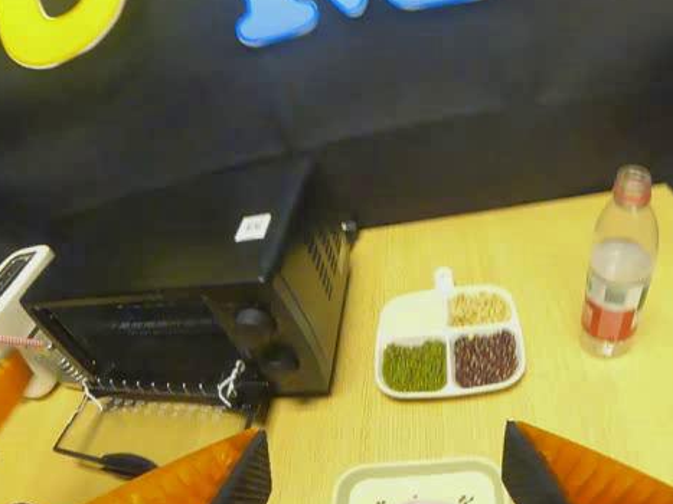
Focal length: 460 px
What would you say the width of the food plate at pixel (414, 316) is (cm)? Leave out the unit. 15.7
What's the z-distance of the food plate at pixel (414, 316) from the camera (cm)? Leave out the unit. 51.8
